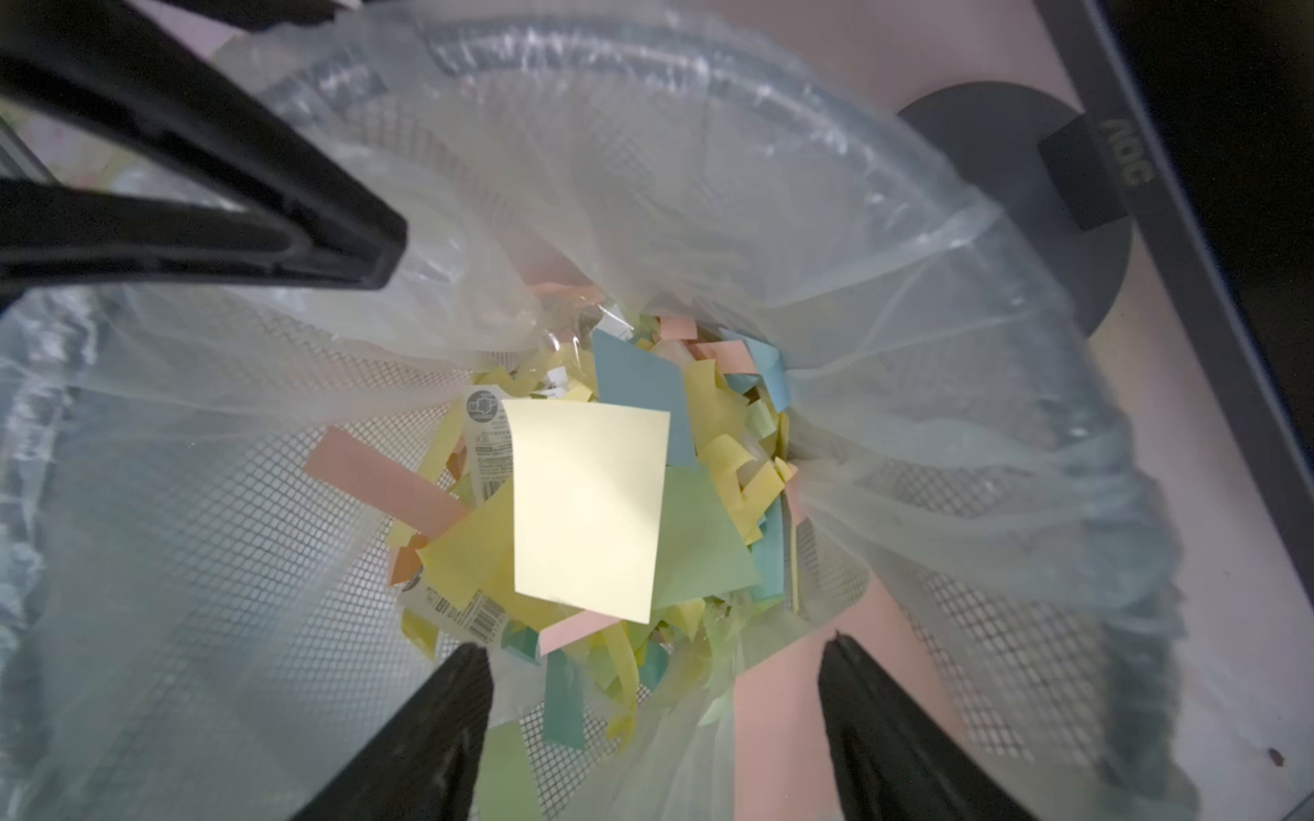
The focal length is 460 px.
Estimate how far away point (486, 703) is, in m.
0.101
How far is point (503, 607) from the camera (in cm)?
19.3
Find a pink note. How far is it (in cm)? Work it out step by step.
Location: (344, 463)
Endpoints: (316, 446), (450, 526)
Apparent size = √((450 − 316)² + (526 − 446)²) = 156 px
Physical size ≈ 5.6 cm
Distance from the camera = focal length × physical size / apparent size = 460 × 5.6 / 156 = 16.5 cm
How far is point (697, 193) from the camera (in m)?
0.120
